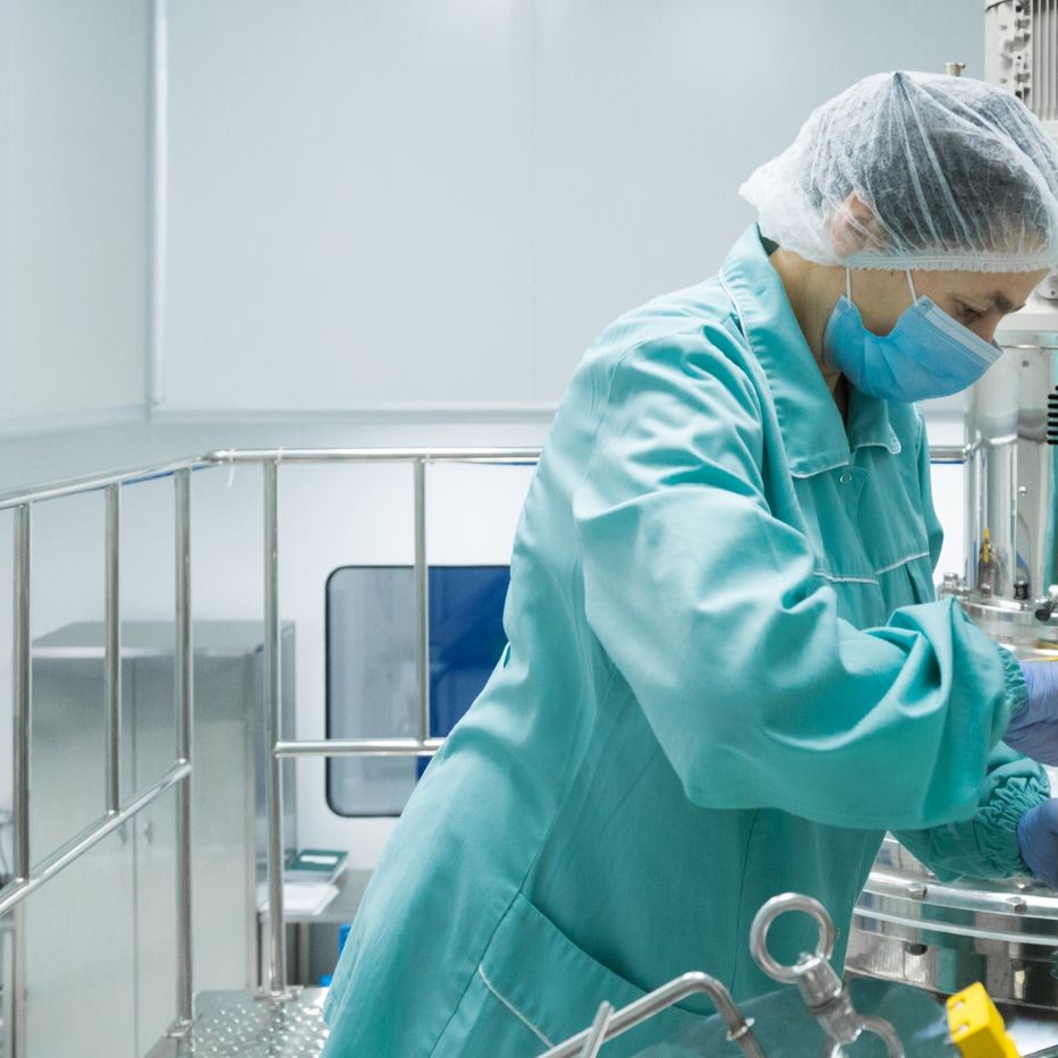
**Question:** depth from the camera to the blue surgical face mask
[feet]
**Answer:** 5.1ft

